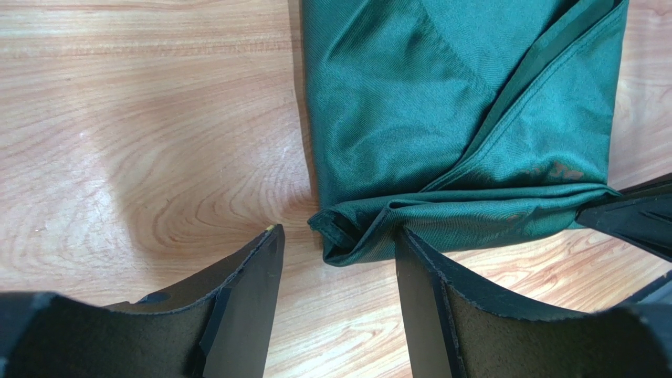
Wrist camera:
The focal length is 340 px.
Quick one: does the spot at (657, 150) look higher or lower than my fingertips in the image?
Higher
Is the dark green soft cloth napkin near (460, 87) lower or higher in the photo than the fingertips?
Higher
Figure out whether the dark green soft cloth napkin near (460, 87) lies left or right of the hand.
Right
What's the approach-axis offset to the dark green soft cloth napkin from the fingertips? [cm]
8.7 cm
